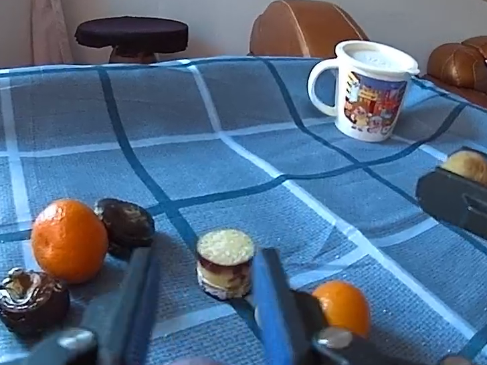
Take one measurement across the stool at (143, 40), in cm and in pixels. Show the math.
Physical size: about 57.5 cm
Edges: (75, 37), (187, 42)
Size in pixels = sqrt((187 - 75)^2 + (42 - 37)^2) = 112 px
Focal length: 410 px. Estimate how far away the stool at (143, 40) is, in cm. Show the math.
Depth = focal length * physical size / size in pixels = 410 * 57.5 / 112 = 210.5 cm
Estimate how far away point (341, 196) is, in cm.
33.2
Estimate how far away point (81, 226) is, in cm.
21.2
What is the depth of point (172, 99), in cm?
42.5
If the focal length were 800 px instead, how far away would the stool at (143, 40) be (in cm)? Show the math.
Depth = focal length * physical size / size in pixels = 800 * 57.5 / 112 = 410.7 cm
